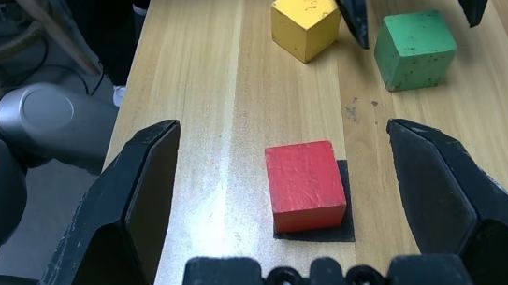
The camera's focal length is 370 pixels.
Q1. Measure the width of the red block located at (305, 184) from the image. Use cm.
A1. 3.8 centimetres

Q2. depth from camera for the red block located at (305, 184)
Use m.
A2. 0.195 metres

